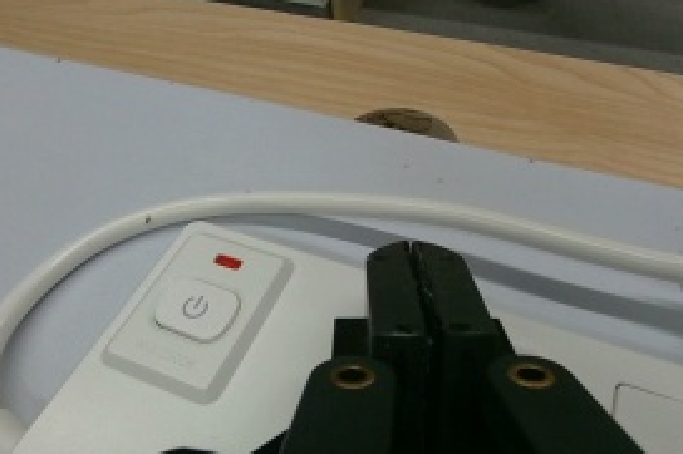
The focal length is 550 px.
What's the grasp width for the power button?
-> 1.2 centimetres
Work out how far the small red indicator light at pixel [224, 259] is from the white power strip at pixel [189, 377].
A. 1.5 centimetres
B. 6.0 centimetres
C. 3.0 centimetres
-> C
